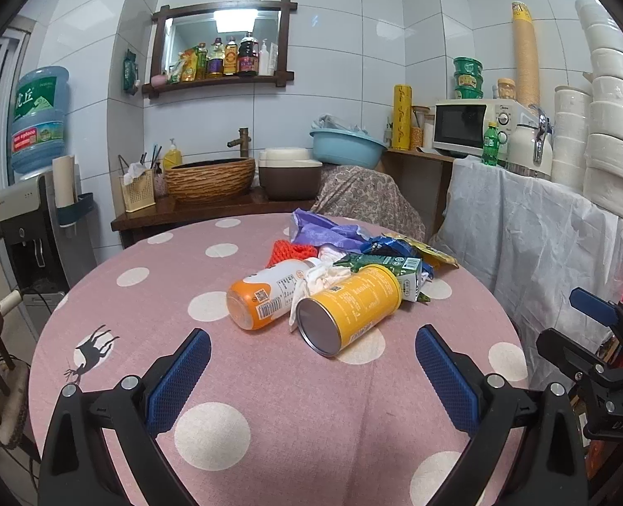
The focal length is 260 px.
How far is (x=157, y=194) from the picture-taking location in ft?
3.30

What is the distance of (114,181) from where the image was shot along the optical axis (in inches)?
29.58

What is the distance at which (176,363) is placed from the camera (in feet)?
0.26

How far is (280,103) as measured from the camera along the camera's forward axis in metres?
1.14

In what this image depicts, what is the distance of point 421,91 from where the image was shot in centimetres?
112.0

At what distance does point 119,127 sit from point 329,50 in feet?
3.65

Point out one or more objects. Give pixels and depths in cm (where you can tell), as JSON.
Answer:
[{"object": "round pink polka-dot table", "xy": [271, 393], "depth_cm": 21.3}, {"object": "orange-and-white bottle", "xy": [267, 295], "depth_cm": 27.5}, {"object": "sink shelf", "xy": [213, 202], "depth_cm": 88.3}, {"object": "purple bag", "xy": [321, 231], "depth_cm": 42.9}, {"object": "red net", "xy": [292, 252]}, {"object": "crumpled tissue", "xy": [319, 277], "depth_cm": 30.9}]

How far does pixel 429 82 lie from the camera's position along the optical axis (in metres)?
1.04

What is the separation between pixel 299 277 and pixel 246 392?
0.15m

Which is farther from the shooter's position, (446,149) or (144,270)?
(446,149)

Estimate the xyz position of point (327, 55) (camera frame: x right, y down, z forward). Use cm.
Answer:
(8.6, -107.3, 107.6)

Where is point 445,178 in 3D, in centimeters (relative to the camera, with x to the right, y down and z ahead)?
(65.2, -36.7, 108.4)

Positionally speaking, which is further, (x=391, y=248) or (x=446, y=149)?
(x=446, y=149)

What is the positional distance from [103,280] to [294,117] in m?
1.16

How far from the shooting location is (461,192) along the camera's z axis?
30.42 inches

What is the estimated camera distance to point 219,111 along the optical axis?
1075 millimetres

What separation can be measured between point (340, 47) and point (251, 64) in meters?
0.54

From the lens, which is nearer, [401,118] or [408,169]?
[401,118]
